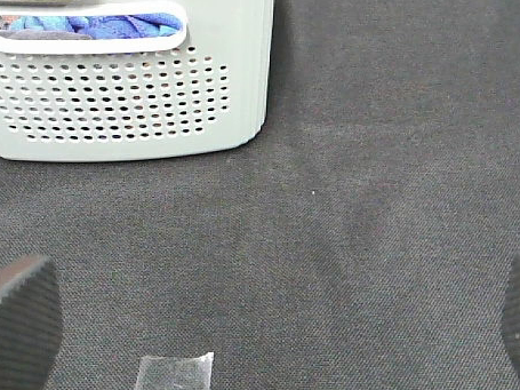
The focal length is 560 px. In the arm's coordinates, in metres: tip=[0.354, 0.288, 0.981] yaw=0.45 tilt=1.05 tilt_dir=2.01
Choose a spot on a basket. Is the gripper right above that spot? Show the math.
Basket: pixel (125, 93)
Where the gripper would land: below the picture
Offset right in the picture ≈ -0.101 m
Offset up in the picture ≈ 0.222 m
Picture right, in the arm's axes = (cos(yaw), sin(yaw)) = (cos(0.45), sin(0.45)) = (0.900, 0.435)
Picture up, in the arm's axes = (-sin(yaw), cos(yaw)) = (-0.435, 0.900)
Move = offset right * picture right + offset up * picture up = -0.101 * (0.900, 0.435) + 0.222 * (-0.435, 0.900) = (-0.187, 0.156) m
Goal = tip + move = (0.354, 0.288) + (-0.187, 0.156) = (0.167, 0.444) m
Length of the move = sqrt((-0.187)^2 + 0.156^2) = 0.244 m
Lined up (within 0.02 m)? 0.244 >= 0.02, so no
